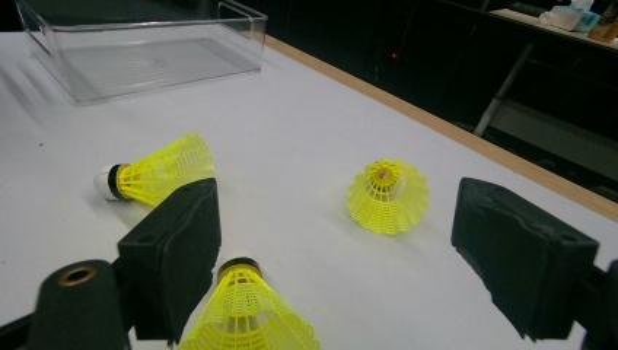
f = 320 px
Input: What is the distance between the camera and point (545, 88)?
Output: 55.4 inches.
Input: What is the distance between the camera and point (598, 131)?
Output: 52.8 inches.
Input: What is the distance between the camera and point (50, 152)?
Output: 10.5 inches.
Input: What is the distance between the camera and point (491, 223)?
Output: 3.0 inches.
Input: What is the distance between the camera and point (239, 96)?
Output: 16.1 inches.
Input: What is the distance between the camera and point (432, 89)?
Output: 68.7 inches.
